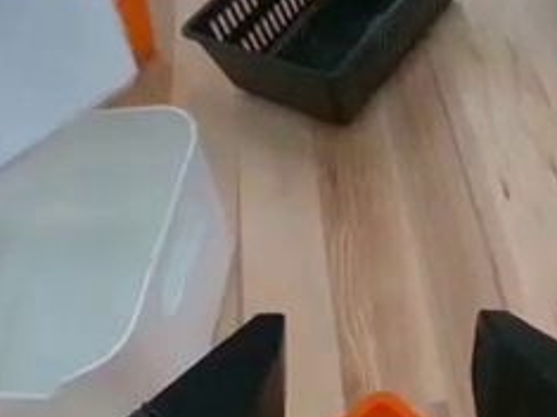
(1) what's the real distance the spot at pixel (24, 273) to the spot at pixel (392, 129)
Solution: Approximately 22.1 centimetres.
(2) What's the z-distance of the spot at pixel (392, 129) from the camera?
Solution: Approximately 42.7 centimetres.
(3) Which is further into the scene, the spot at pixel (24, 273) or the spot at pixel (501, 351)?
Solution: The spot at pixel (24, 273).
